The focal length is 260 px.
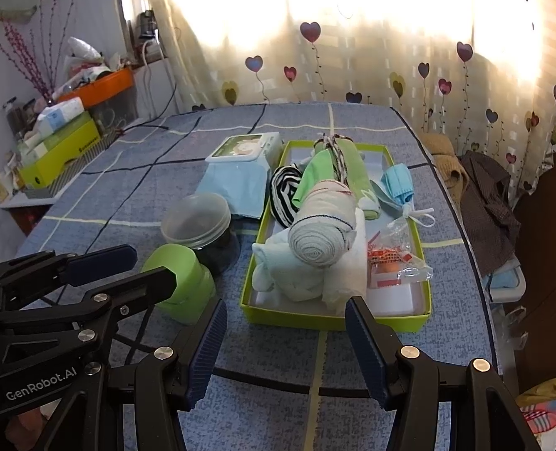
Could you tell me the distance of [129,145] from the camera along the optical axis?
0.569 m

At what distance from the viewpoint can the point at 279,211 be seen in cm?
26.8

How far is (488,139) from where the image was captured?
62.0 cm

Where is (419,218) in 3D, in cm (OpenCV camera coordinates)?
(14.3, -0.8, 23.1)

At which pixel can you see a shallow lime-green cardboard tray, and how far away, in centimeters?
(335, 320), 17.9 centimeters

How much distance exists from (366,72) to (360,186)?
0.506m

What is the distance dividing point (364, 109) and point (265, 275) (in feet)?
1.726

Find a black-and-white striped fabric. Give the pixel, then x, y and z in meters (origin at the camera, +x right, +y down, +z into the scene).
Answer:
(283, 195), at (0.006, -0.032, 0.272)

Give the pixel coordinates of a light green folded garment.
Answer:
[314, 178]

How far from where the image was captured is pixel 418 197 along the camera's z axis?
0.307 meters

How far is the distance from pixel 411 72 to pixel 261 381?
0.743 metres

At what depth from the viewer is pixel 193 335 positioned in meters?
0.085

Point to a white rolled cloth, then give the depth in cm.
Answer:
(348,282), 18.8 cm

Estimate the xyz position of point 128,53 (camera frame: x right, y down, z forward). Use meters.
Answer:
(-0.531, -0.615, 0.637)

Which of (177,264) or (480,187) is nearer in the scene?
(177,264)

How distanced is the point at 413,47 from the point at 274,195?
59.9 centimetres

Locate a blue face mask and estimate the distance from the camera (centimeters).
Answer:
(400, 188), 24.6 centimeters

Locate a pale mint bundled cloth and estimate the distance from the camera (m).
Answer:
(285, 269), 0.199 m

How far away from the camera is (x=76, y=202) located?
1.349ft

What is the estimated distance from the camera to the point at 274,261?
199 mm

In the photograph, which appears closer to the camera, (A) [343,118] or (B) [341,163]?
(B) [341,163]

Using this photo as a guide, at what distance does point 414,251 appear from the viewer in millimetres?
217

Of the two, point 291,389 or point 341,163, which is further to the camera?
point 341,163
